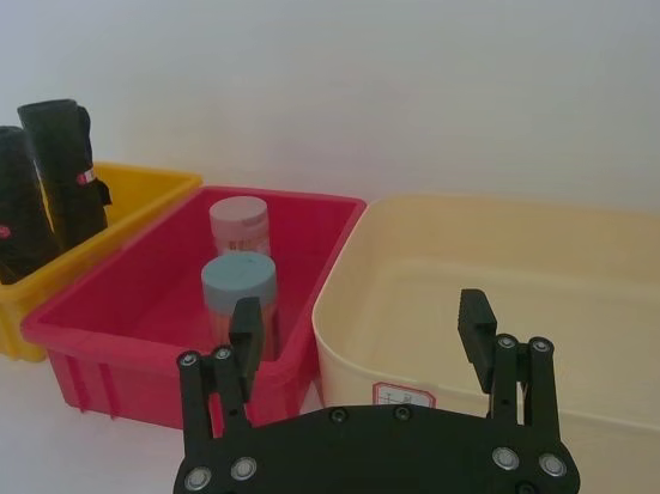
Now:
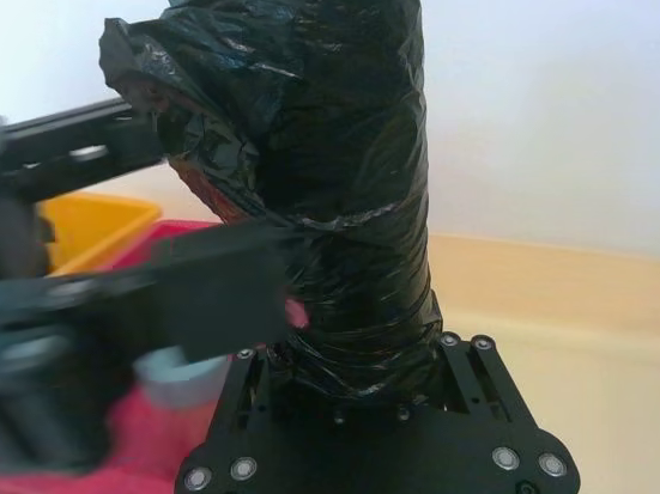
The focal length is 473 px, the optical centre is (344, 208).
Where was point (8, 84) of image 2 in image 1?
[60, 73]
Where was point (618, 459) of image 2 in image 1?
[607, 373]
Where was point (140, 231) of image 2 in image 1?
[184, 195]
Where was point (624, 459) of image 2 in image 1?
[613, 373]
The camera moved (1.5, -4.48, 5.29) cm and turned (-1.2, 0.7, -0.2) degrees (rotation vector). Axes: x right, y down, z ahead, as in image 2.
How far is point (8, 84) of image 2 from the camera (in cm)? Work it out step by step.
In image 1: (60, 73)
Lens distortion: small
With the camera's turn undone = (60, 73) rotated by (1.2, -0.7, 0.2) degrees = (51, 60)
Parallax in x = 51 - 8 = 43 px
Pixels from centre = 51 - 344 = -293 px
Depth = (focal length × move right - pixels from centre × move ahead) / parallax = (473 × 1.5 - (-293) × 5.29) / 43 = (709.5 - (-1549.97)) / 43 = 2259.47 / 43 = 52.5 cm
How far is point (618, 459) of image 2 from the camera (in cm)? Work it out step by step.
In image 1: (607, 373)
Lens distortion: small
With the camera's turn undone = (607, 373) rotated by (1.2, -0.7, 0.2) degrees = (597, 362)
Parallax in y = 362 - 459 = -97 px
Pixels from centre = 362 - 208 = 154 px
Depth = (focal length × move down - pixels from centre × move ahead) / parallax = (473 × (-4.48) - 154 × 5.29) / (-97) = (-2119.04 - 814.66) / (-97) = -2933.7 / (-97) = 30.2 cm
